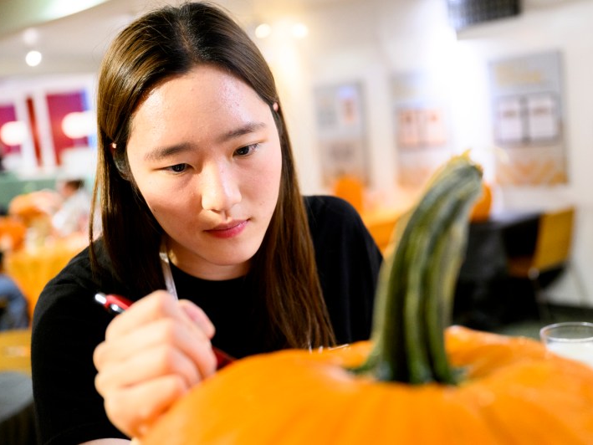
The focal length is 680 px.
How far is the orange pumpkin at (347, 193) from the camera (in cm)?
608.2
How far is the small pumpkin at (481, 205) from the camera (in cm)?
543.0
